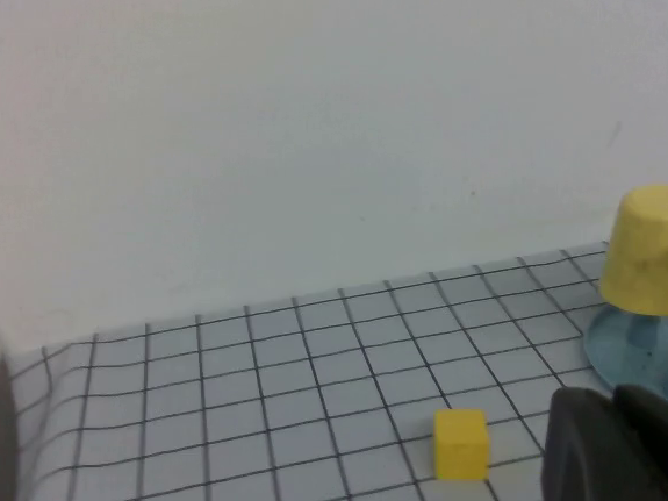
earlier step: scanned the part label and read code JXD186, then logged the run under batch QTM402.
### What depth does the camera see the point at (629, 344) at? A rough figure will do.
0.67m

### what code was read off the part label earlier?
the part label's code was JXD186.

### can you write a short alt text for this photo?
a few small objects sit on a surface marked with a dark grid, with a plain wall behind.

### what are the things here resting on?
a white surface with dark grid lines

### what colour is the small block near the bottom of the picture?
the small block is yellow.

